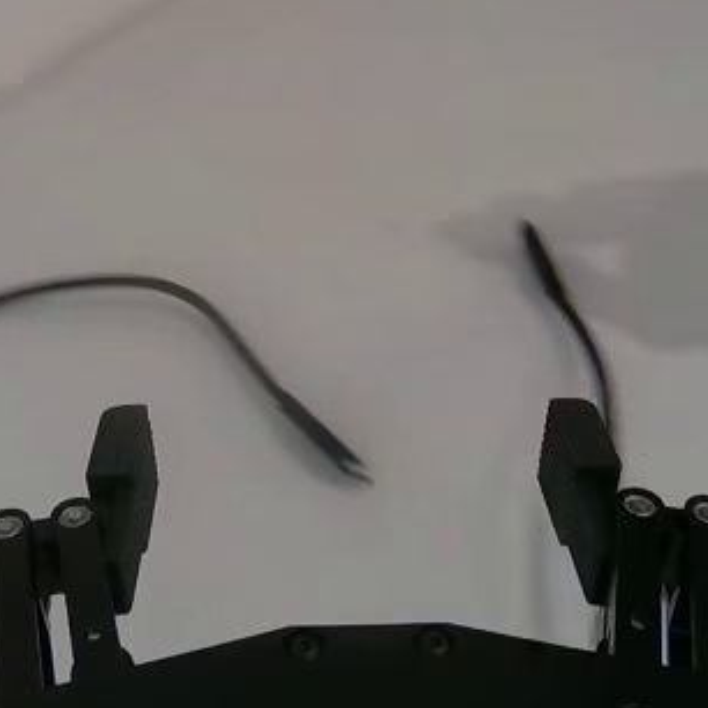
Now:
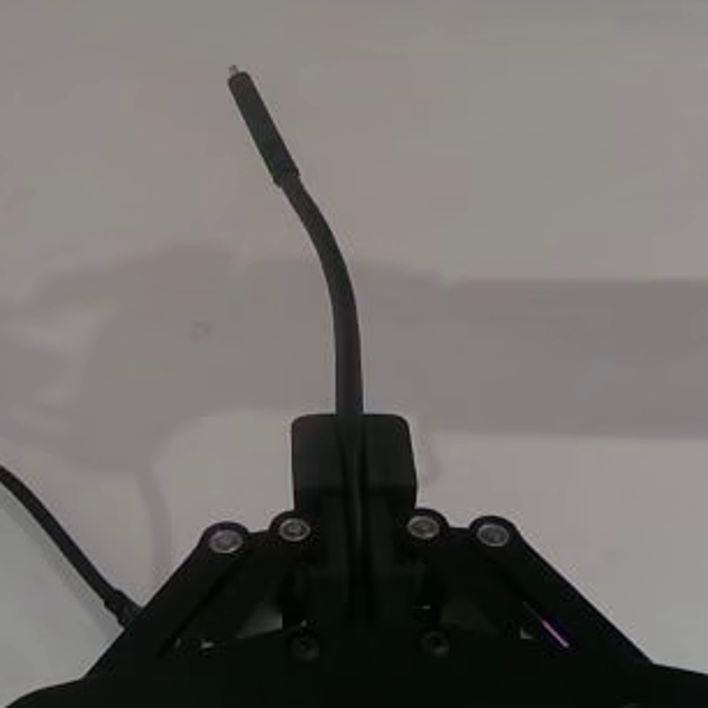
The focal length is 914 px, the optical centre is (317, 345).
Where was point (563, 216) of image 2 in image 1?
out of view
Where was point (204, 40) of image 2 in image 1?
[439, 7]
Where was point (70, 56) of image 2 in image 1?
[316, 13]
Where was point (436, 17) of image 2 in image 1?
[665, 2]
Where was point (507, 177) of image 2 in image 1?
out of view
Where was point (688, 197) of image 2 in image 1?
out of view
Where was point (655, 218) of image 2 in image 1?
out of view
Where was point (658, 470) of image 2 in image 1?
out of view
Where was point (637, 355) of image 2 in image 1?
out of view
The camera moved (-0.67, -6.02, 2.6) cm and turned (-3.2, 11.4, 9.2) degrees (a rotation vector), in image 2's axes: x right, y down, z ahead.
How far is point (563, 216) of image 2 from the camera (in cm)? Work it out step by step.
Match in image 1: out of view, so can't triangulate
Depth ≈ 36.0 cm
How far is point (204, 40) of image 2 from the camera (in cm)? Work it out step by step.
Match in image 1: (439, 7)
Lens distortion: small
Corrected for the turn = (439, 7) rotated by (3.2, -11.4, -9.2) degrees = (197, -53)
Shift in y = -53 - 40 = -93 px
Pixels from centre = -53 - 345 = -398 px
Depth = (focal length * move down - pixels from centre * move ahead) / shift = (914 * (-6.02) - (-398) * 2.6) / (-93) = (-5502.28 - (-1034.8)) / (-93) = -4467.48 / (-93) = 48.0 cm
